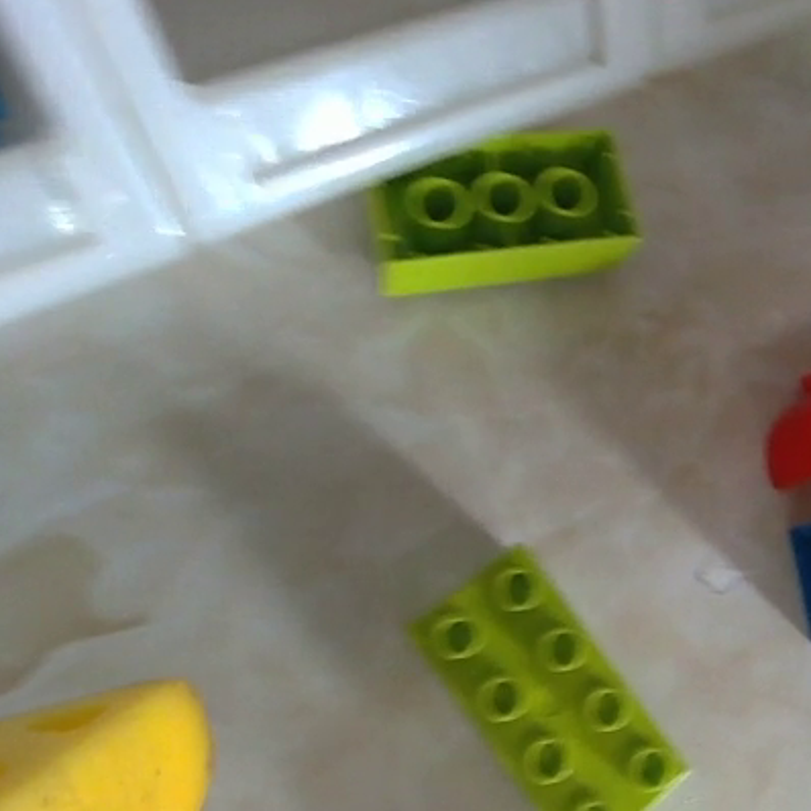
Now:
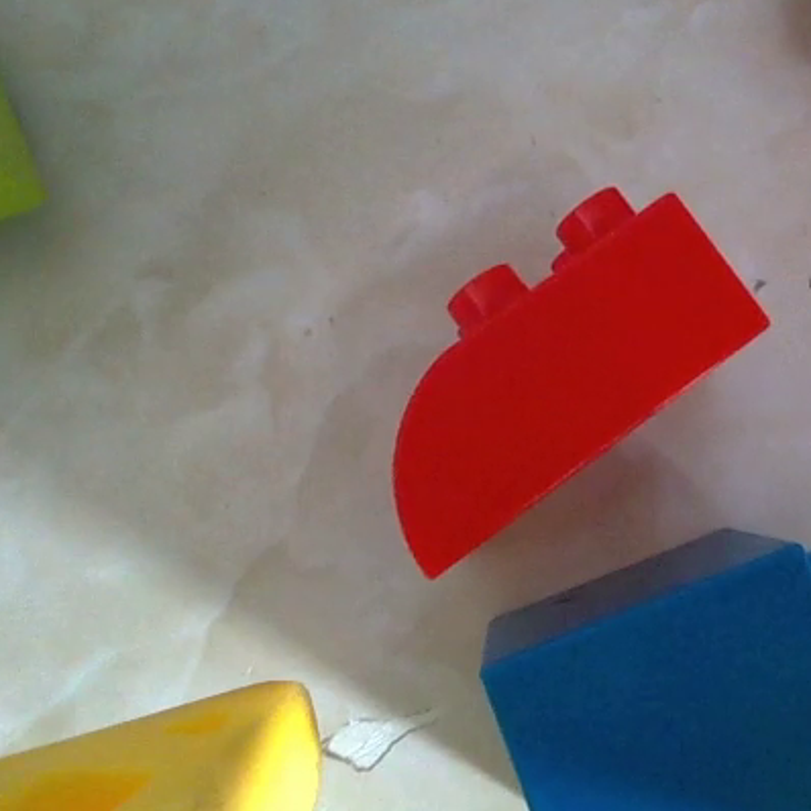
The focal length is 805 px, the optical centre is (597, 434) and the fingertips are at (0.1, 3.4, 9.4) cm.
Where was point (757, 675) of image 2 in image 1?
out of view
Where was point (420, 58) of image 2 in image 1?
[782, 248]
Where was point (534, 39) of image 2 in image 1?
out of view
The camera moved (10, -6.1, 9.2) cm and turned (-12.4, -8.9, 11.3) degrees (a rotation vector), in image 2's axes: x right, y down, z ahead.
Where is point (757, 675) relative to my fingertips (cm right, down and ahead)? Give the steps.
Same point in image 1: out of view, so can't triangulate
Depth by eye ≈ 8.8 cm
Right of the camera = (x − centre x) × depth / focal length = (757 − 597) × 8.8 / 805 = 1.7 cm
Down from the camera = (y − centre y) × depth / focal length = (675 − 434) × 8.8 / 805 = 2.6 cm
Offset = (right, down, depth) − fingertips = (1.7, 2.6, 8.8) − (0.1, 3.4, 9.4) = (1.6, -0.8, -0.6) cm
Between the fingers? yes
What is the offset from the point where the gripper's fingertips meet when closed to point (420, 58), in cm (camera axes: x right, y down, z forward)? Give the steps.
Same point in image 1: (782, 248)
Lens distortion: small
Corrected for the turn = (782, 248) rotated by (12.4, 8.9, -11.3) degrees = (877, -14)
Shift in x = 877 − 420 = 457 px
Pixels from centre = 877 − 597 = 280 px
Depth = (focal length × move right − pixels from centre × move ahead) / shift = (805 × 10 − 280 × 9.2) / 457 = (8050 − 2576) / 457 = 5474 / 457 = 12.0 cm
Right of the camera = (x − centre x) × depth / focal length = (420 − 597) × 12.0 / 805 = -2.6 cm
Down from the camera = (y − centre y) × depth / focal length = (58 − 434) × 12.0 / 805 = -5.6 cm
Offset = (right, down, depth) − fingertips = (-2.6, -5.6, 12.0) − (0.1, 3.4, 9.4) = (-2.7, -9.0, 2.6) cm
Between the fingers? no
